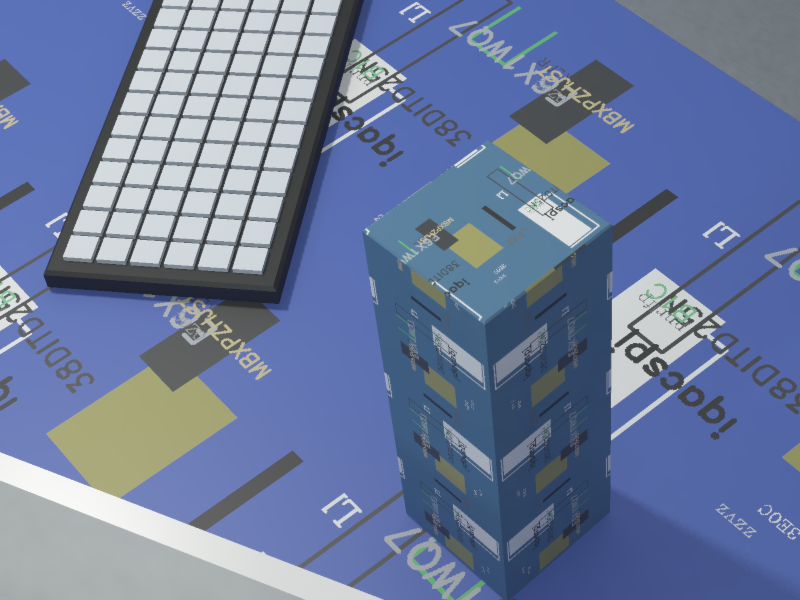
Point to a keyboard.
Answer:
[208,151]

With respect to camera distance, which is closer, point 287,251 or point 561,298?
point 561,298

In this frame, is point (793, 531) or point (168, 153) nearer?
point (793, 531)

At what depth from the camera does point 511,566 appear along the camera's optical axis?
75.1 cm

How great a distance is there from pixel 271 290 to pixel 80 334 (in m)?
0.10

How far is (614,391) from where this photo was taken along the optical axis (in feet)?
2.76

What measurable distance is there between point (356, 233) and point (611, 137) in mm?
157

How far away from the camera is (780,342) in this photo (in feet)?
2.80

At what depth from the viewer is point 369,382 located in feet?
2.82

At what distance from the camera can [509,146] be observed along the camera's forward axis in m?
0.96

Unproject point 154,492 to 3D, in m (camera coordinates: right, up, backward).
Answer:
(-0.120, -0.094, -0.827)

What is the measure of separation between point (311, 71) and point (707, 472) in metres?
0.35

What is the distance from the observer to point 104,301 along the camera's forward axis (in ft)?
2.99

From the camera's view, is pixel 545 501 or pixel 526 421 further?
pixel 545 501

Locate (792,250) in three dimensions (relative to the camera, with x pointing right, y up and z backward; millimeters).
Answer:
(207, 26, -891)

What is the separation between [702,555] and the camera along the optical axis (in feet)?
2.55

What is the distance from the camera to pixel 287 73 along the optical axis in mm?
992

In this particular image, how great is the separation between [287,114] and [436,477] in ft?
0.99
